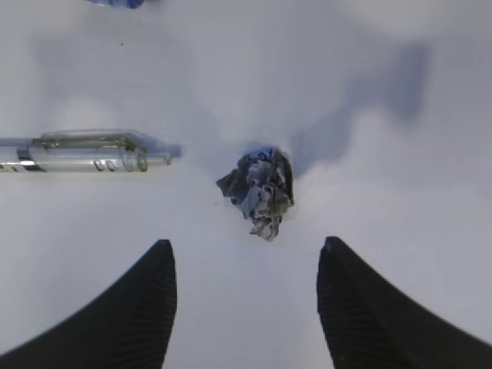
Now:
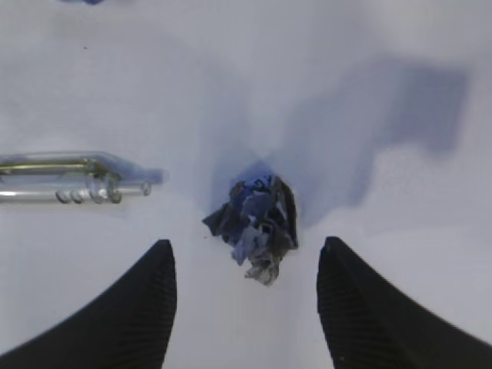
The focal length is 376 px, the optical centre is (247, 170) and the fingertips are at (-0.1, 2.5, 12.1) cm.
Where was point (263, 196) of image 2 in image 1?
[265, 164]
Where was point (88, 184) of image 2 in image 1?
[120, 155]
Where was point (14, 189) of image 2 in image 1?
[58, 159]
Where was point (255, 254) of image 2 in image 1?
[259, 208]
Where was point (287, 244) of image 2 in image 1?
[285, 202]
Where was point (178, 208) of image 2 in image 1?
[194, 177]
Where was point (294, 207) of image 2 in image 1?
[291, 173]
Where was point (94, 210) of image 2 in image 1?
[123, 180]
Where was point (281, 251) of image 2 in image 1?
[281, 208]
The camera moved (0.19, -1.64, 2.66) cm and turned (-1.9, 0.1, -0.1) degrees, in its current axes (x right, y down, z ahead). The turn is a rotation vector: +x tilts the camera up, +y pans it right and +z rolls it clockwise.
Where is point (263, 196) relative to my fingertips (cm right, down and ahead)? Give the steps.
Match in image 1: (265, 164)
Lens distortion: small
Without the rotation = (265, 164) rotated by (1.9, -0.1, 0.1) degrees = (264, 152)
Parallax in y = 152 - 196 = -44 px
Pixels from centre = 152 - 170 = -18 px
Depth = (focal length · move down - pixels from centre · move ahead) / parallax = (376 · (-1.64) - (-18) · 2.66) / (-44) = (-616.64 - (-47.88)) / (-44) = -568.76 / (-44) = 12.9 cm
Right of the camera = (x - centre x) · depth / focal length = (263 - 247) · 12.9 / 376 = 0.5 cm
Down from the camera = (y - centre y) · depth / focal length = (196 - 170) · 12.9 / 376 = 0.9 cm
From the fingertips = (right, down, depth) - fingertips = (0.5, 0.9, 12.9) - (-0.1, 2.5, 12.1) = (0.6, -1.6, 0.8) cm
Between the fingers? maybe
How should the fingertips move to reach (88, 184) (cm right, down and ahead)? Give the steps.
Match in image 1: (120, 155)
Lens distortion: small
Without the rotation = (120, 155) rotated by (1.9, -0.1, 0.1) degrees = (119, 142)
Parallax in y = 142 - 184 = -42 px
Pixels from centre = 142 - 170 = -28 px
Depth = (focal length · move down - pixels from centre · move ahead) / parallax = (376 · (-1.64) - (-28) · 2.66) / (-42) = (-616.64 - (-74.48)) / (-42) = -542.16 / (-42) = 12.9 cm
Right of the camera = (x - centre x) · depth / focal length = (88 - 247) · 12.9 / 376 = -5.5 cm
Down from the camera = (y - centre y) · depth / focal length = (184 - 170) · 12.9 / 376 = 0.5 cm
From the fingertips = (right, down, depth) - fingertips = (-5.5, 0.5, 12.9) - (-0.1, 2.5, 12.1) = (-5.4, -2.0, 0.8) cm
Between the fingers? no
